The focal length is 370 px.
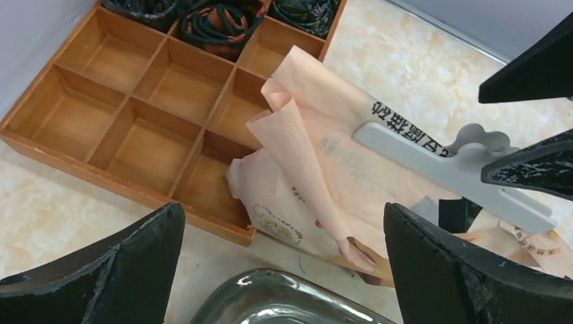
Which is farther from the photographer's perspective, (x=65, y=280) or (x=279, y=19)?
(x=279, y=19)

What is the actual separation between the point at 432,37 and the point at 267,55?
262mm

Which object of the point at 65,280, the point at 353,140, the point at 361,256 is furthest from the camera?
the point at 361,256

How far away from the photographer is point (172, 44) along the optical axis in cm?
41.3

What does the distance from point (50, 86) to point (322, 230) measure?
1.040 ft

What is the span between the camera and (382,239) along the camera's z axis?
27.1cm

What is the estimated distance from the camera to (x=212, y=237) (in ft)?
1.260

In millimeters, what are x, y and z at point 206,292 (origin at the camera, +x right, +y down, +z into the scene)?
(-81, 130, 362)

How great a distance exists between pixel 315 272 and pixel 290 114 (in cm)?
23.8

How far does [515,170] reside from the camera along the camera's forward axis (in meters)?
0.183

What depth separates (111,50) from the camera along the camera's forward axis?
436mm

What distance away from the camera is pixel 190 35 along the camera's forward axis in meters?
0.396

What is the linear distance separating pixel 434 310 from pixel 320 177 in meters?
0.140

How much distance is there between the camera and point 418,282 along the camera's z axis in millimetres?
112

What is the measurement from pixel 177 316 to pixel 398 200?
0.791 feet

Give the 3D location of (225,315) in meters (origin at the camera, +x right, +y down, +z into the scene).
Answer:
(-0.045, 0.113, 0.265)

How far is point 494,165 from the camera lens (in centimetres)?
19.0

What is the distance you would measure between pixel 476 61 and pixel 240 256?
1.491 ft

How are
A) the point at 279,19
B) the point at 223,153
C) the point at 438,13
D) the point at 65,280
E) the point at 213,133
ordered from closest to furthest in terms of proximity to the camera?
the point at 65,280 → the point at 213,133 → the point at 223,153 → the point at 279,19 → the point at 438,13

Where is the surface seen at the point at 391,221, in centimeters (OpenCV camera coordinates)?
(4.0, 2.3, 14.1)

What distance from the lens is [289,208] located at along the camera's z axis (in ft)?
0.895

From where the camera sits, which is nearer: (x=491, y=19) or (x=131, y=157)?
(x=131, y=157)

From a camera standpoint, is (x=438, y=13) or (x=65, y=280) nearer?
(x=65, y=280)
